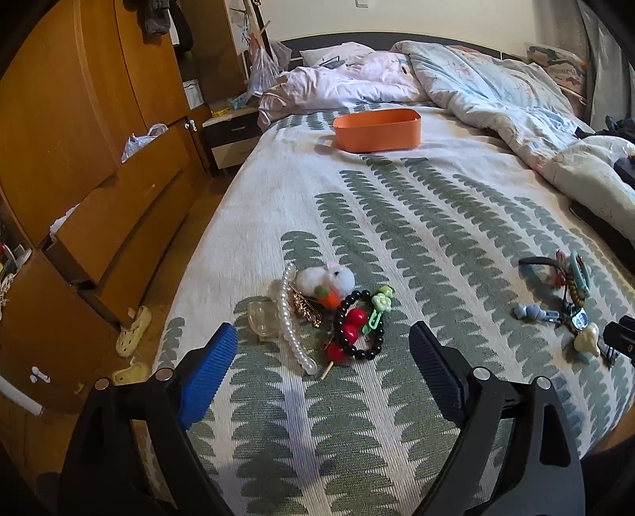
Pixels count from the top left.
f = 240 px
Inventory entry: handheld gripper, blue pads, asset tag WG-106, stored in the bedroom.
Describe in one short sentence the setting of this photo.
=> It is a cluttered bedroom with wooden furniture.
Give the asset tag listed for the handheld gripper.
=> WG-106
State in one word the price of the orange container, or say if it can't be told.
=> Unknown
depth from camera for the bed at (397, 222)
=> The bed at (397, 222) sits about 309 mm away.
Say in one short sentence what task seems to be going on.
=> The gripper seems to be about to pick up or sort small trinkets, perhaps into the open container.
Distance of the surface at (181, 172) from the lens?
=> It's 1032 mm away.
